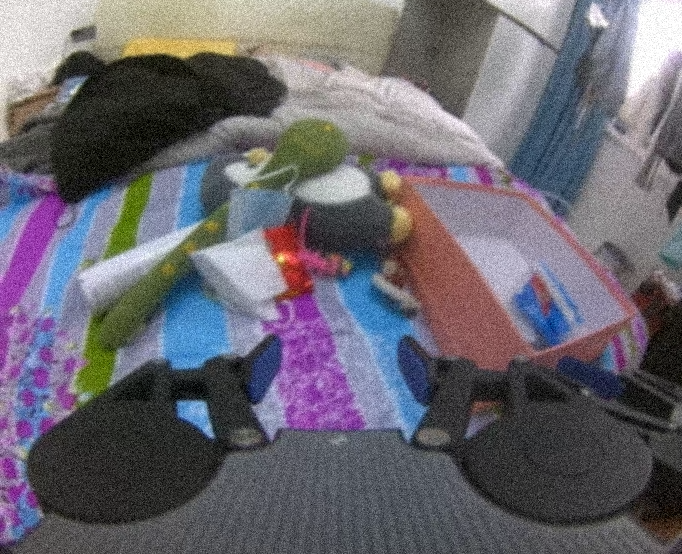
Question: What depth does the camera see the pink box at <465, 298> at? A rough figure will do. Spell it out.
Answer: thirty-four centimetres

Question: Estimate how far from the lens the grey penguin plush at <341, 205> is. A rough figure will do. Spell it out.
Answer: forty-two centimetres

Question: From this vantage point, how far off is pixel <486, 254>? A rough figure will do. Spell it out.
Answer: fifty-seven centimetres

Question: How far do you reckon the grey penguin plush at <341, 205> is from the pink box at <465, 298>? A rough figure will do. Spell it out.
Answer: twenty centimetres

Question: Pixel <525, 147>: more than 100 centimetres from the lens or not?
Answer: yes

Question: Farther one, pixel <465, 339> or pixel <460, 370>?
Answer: pixel <465, 339>

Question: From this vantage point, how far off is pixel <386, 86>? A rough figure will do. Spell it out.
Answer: one hundred fifteen centimetres

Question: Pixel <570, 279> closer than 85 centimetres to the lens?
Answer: yes

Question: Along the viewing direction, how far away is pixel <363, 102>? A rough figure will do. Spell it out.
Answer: ninety-five centimetres

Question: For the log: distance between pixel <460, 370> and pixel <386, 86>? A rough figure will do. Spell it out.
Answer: one hundred thirty-two centimetres

